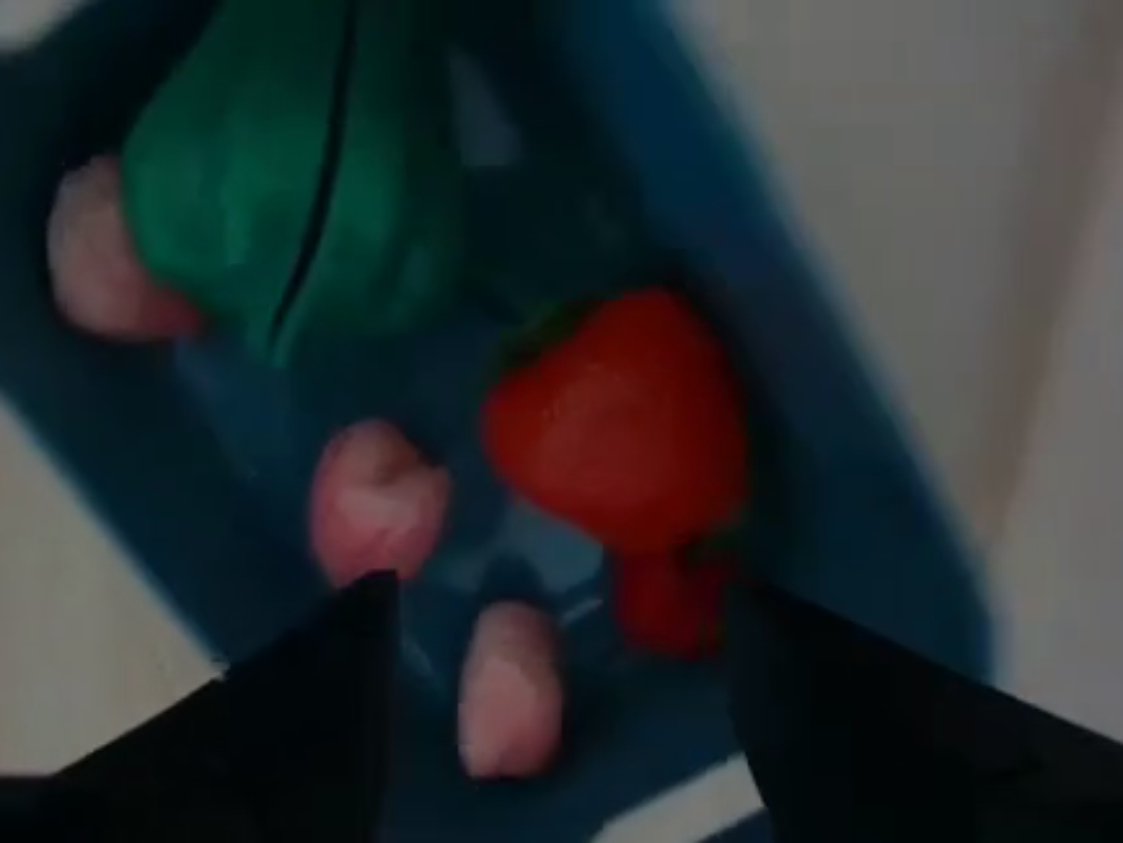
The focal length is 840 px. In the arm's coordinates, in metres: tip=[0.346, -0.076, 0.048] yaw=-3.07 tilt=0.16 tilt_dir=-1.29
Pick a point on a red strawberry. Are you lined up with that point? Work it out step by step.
Red strawberry: pixel (622, 417)
Spot straight below the gripper: (548, 520)
Error right in the image ≈ 0.010 m
Error up in the image ≈ 0.023 m
Image right, in the arm's axes = (cos(yaw), sin(yaw)) = (cos(-3.07), sin(-3.07)) = (-0.997, -0.072)
Image up, in the arm's axes = (-sin(yaw), cos(yaw)) = (0.072, -0.997)
Move = error right · image right + error up · image up = 0.010 · (-0.997, -0.072) + 0.023 · (0.072, -0.997) = (-0.008, -0.024) m
Target = tip + move = (0.346, -0.076) + (-0.008, -0.024) = (0.338, -0.100) m
Length of the move = √((-0.008)² + (-0.024)²) = 0.025 m
Lined up (within 0.02 m)? 0.025 ≥ 0.02, so no
